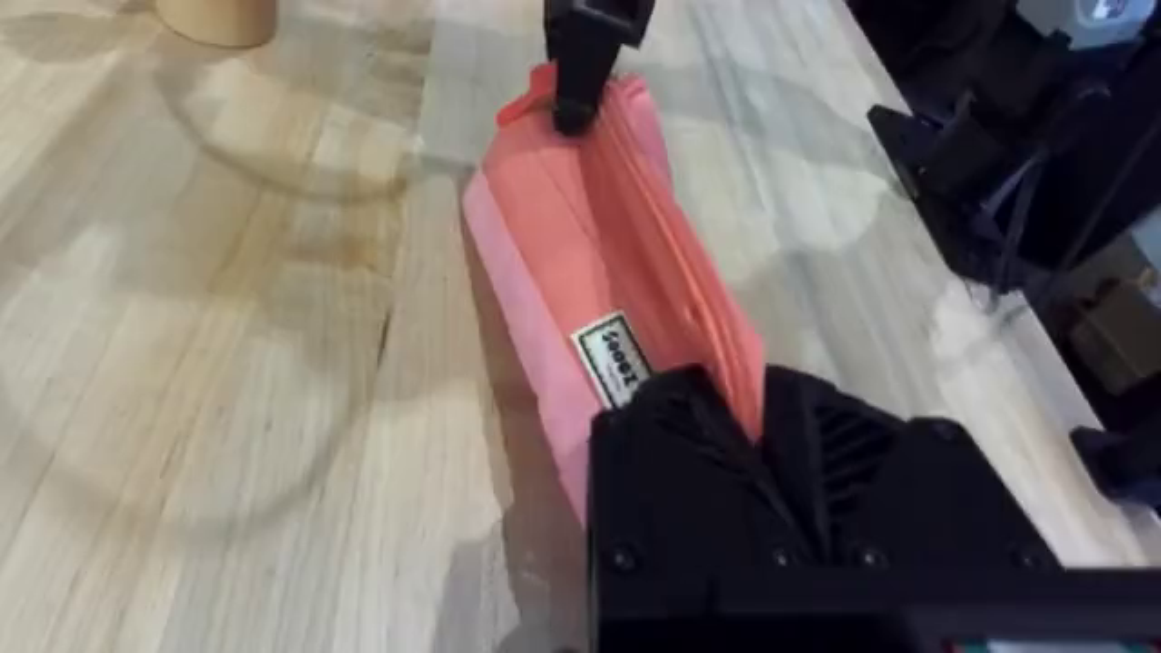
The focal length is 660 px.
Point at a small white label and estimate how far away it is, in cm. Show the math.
Pixel: (606, 343)
Edges: (590, 372), (639, 349)
Size in pixels = √((639 - 590)² + (372 - 349)²) = 54 px
True size ≈ 1.8 cm
Distance = focal length × true size / size in pixels = 660 × 1.8 / 54 = 22.0 cm
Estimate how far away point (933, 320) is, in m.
0.43
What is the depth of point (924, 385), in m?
0.39
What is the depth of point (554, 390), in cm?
23.1
